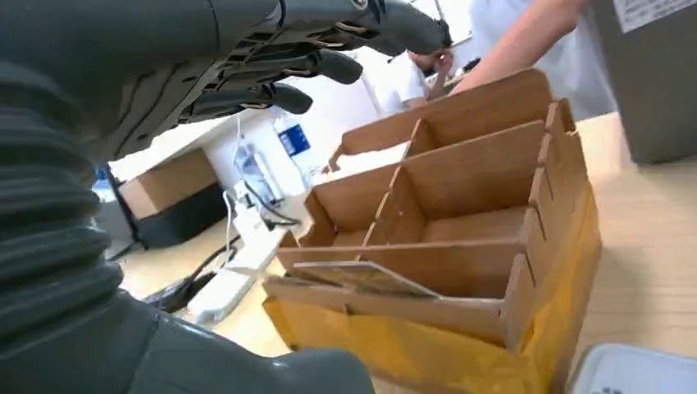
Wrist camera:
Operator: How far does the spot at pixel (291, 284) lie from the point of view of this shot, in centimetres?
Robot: 24 cm
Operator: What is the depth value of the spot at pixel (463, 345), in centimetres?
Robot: 16 cm
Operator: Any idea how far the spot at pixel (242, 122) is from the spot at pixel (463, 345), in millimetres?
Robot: 782 mm
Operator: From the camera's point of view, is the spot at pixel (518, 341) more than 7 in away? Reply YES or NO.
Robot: NO
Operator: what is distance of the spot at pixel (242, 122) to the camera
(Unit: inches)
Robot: 33 in
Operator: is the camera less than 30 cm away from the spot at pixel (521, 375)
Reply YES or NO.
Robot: YES
